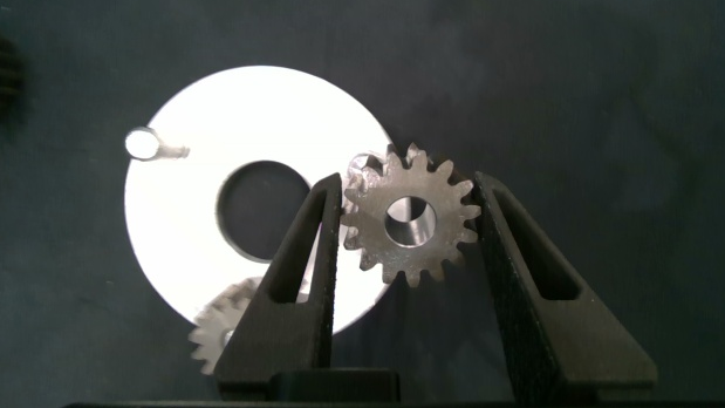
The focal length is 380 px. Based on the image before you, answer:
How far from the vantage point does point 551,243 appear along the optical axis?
88 mm

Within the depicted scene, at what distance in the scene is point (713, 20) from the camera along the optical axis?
0.174 metres

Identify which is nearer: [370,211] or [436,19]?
[370,211]

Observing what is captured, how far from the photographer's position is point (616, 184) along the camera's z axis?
0.184 meters

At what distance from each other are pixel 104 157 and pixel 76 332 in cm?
9.4

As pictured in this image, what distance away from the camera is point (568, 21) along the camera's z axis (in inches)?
6.93

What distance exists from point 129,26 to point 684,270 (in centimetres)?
30.0

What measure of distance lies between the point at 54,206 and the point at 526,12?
0.827 feet

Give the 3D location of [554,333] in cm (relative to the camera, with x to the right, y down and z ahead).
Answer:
(3.5, 2.4, 6.8)

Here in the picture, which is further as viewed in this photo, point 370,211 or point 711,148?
point 711,148

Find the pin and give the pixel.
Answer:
[363, 168]

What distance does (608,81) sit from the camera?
178 mm

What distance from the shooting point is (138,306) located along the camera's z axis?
0.655 ft

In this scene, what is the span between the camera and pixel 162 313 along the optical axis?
0.200 m

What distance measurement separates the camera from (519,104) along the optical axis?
0.181 m

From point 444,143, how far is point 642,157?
9.7 centimetres

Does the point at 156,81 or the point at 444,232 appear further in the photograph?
the point at 156,81

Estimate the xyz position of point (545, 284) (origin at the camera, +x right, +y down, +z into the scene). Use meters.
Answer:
(0.043, 0.019, 0.088)
